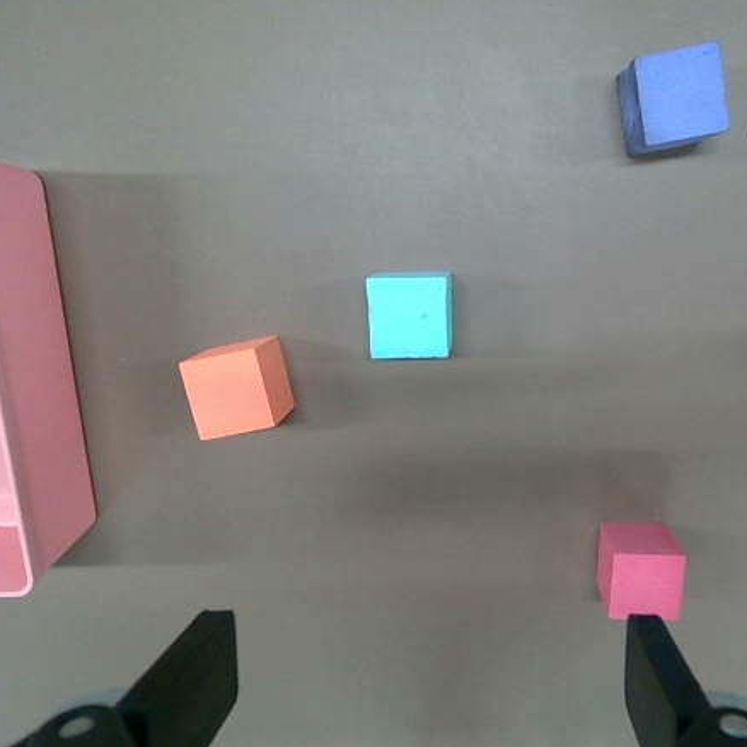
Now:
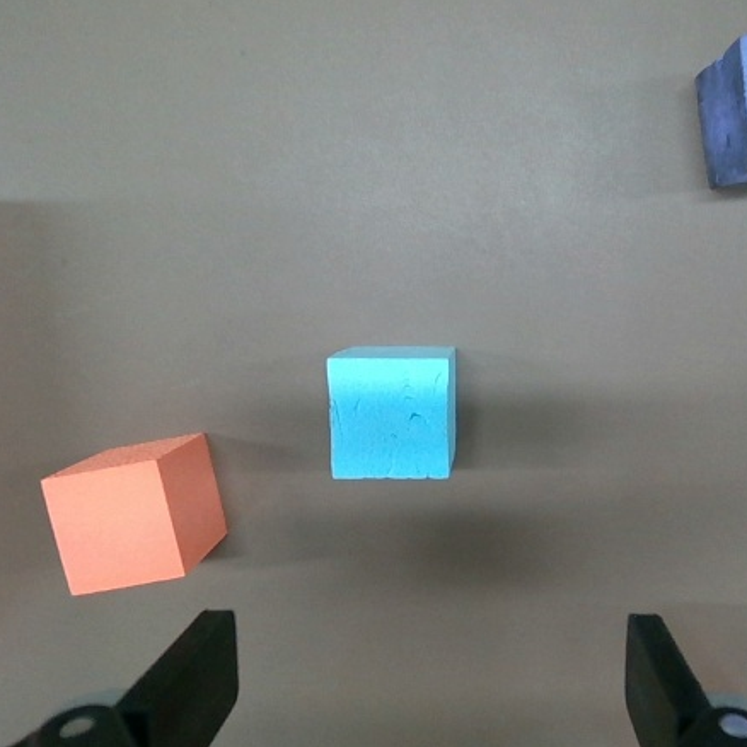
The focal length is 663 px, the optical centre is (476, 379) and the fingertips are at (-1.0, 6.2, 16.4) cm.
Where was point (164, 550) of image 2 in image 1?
[261, 408]
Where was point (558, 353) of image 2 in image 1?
[522, 275]
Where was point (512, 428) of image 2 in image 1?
[491, 326]
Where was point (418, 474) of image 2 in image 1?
[428, 354]
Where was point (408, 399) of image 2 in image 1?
[420, 304]
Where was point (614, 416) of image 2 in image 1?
[562, 319]
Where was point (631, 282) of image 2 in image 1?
[573, 224]
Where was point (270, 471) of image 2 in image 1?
[324, 361]
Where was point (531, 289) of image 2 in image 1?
[502, 230]
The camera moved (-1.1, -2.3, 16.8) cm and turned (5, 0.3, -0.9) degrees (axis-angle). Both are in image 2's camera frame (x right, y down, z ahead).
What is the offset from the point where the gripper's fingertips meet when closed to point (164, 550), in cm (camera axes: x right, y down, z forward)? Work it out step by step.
Same point in image 1: (261, 408)
Lens distortion: small
Corrected for the turn = (261, 408) rotated by (-5, -0.3, 0.9) degrees = (255, 463)
Disparity in x = 255 − 164 = 91 px
Pixels from centre = 255 − 476 = -221 px
Depth = (focal length × move right − pixels from centre × move ahead) ÷ disparity = (663 × (-1.1) − (-221) × 16.8) ÷ 91 = (-729.3 − (-3712.8)) ÷ 91 = 2983.5 ÷ 91 = 32.8 cm
Right of the camera = (x − centre x) × depth ÷ focal length = (164 − 476) × 32.8 ÷ 663 = -15.4 cm
Down from the camera = (y − centre y) × depth ÷ focal length = (550 − 379) × 32.8 ÷ 663 = 8.5 cm
Offset = (right, down, depth) − fingertips = (-15.4, 8.5, 32.8) − (-1.0, 6.2, 16.4) = (-14.4, 2.3, 16.4) cm
Is that point where the fingertips would close? no
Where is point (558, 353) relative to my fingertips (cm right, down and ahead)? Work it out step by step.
Same point in image 1: (522, 275)
Lens distortion: small
Corrected for the turn = (522, 275) rotated by (-5, -0.3, 0.9) degrees = (519, 334)
Disparity in x = 519 − 558 = -39 px
Pixels from centre = 519 − 476 = 43 px
Depth = (focal length × move right − pixels from centre × move ahead) ÷ disparity = (663 × (-1.1) − 43 × 16.8) ÷ (-39) = (-729.3 − 722.4) ÷ (-39) = -1451.7 ÷ (-39) = 37.2 cm
Right of the camera = (x − centre x) × depth ÷ focal length = (558 − 476) × 37.2 ÷ 663 = 4.6 cm
Down from the camera = (y − centre y) × depth ÷ focal length = (353 − 379) × 37.2 ÷ 663 = -1.5 cm
Offset = (right, down, depth) − fingertips = (4.6, -1.5, 37.2) − (-1.0, 6.2, 16.4) = (5.6, -7.7, 20.8) cm
Is that point where the fingertips would close? no
